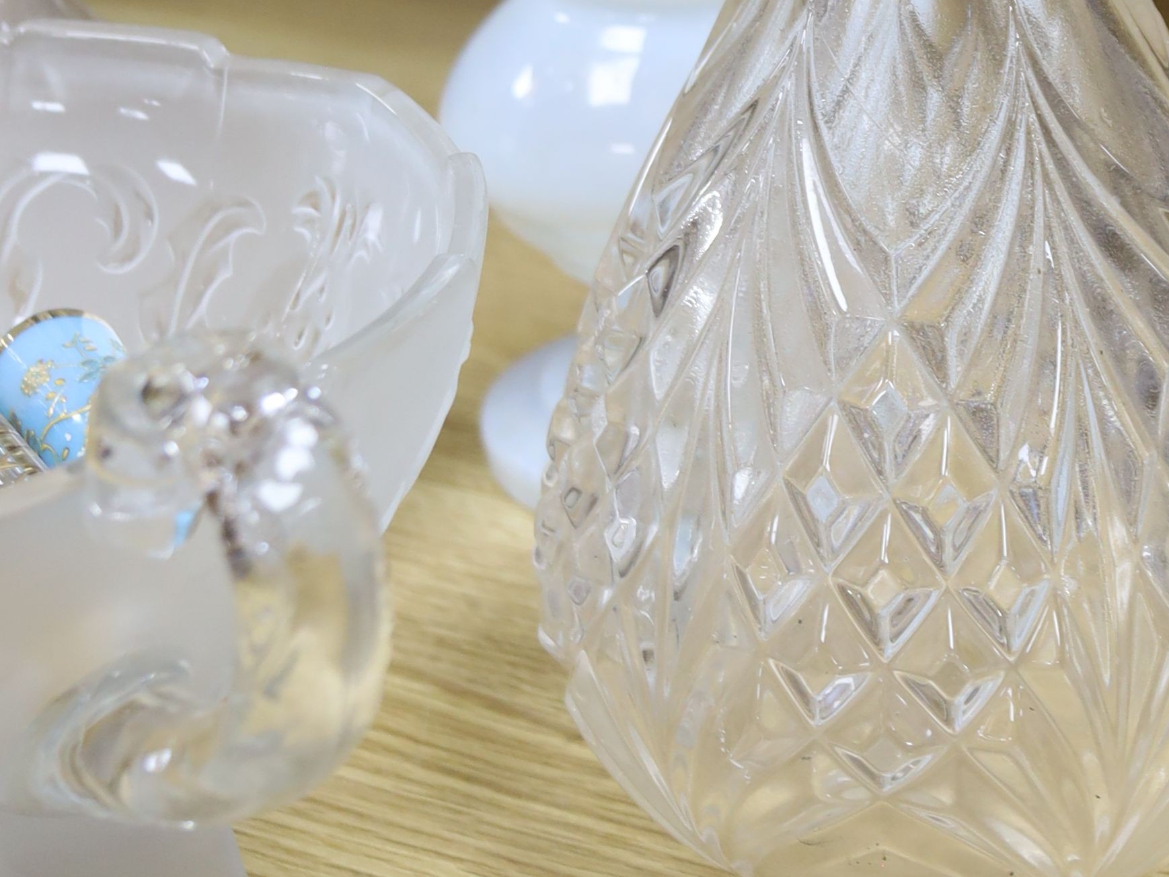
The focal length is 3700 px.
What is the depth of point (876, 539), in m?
0.518
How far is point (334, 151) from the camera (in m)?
0.569
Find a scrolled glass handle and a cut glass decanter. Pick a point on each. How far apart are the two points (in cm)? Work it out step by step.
Scrolled glass handle: pixel (275, 588), depth: about 41.1 cm
Cut glass decanter: pixel (944, 72), depth: about 53.1 cm
Gap in the image plane: about 9.2 cm
Depth gap = 53.1 - 41.1 = 12.0 cm
Total distance = sqrt(gap in the image plane^2 + depth gap^2) = sqrt(9.2^2 + 12.0^2) = 15.1 cm
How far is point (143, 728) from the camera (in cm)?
43.5
